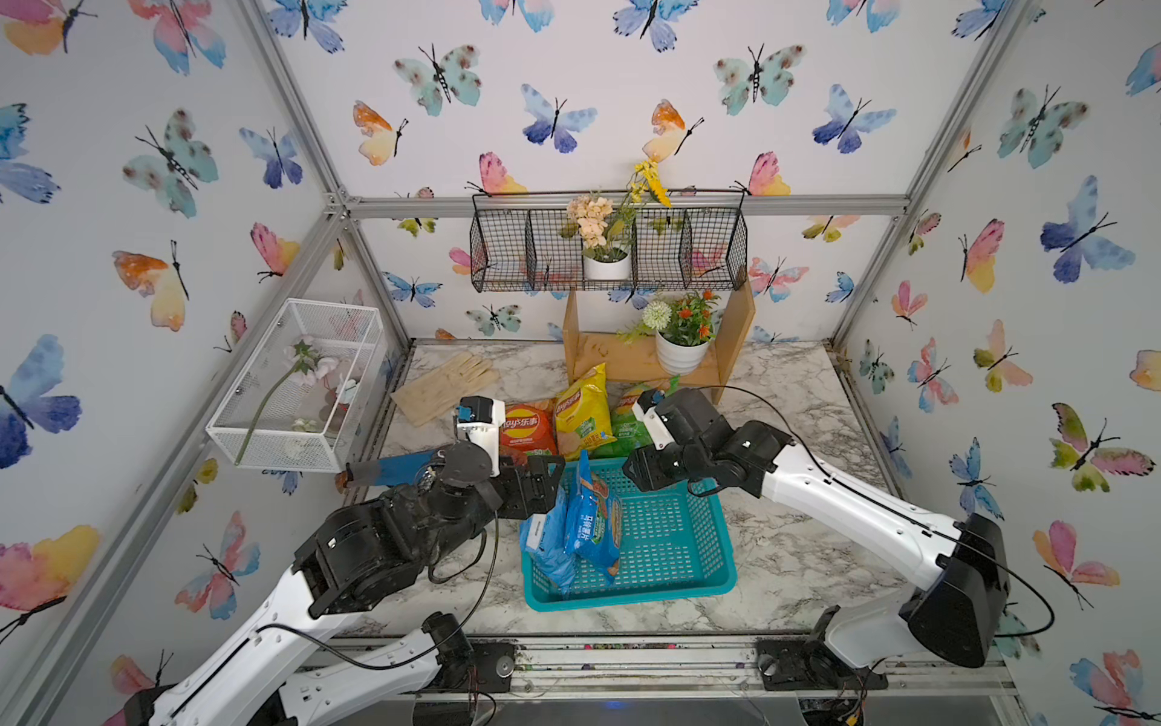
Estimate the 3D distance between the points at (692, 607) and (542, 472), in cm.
48.2
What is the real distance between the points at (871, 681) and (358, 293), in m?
1.26
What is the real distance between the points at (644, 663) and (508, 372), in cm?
71.0
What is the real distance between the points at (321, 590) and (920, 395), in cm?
107.9
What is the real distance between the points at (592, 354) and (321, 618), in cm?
80.4
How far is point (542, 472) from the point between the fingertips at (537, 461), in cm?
9.7
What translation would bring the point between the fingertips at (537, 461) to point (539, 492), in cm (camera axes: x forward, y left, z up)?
-9.4, -1.6, -2.0
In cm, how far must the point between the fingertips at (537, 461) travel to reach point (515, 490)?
10.8
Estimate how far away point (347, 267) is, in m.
1.01
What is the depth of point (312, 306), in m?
0.76
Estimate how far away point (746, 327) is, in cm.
90.6
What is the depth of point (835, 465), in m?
1.00
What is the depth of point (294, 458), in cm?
67.2
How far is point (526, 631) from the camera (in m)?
0.79
